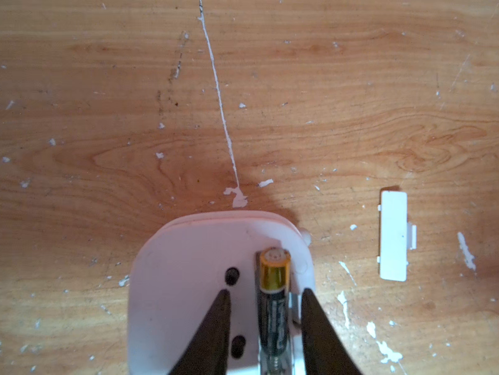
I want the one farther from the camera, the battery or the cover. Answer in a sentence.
The cover is deeper.
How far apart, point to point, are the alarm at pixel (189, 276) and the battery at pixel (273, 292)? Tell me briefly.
3.9 centimeters
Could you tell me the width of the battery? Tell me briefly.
Close to 1.2 centimeters.
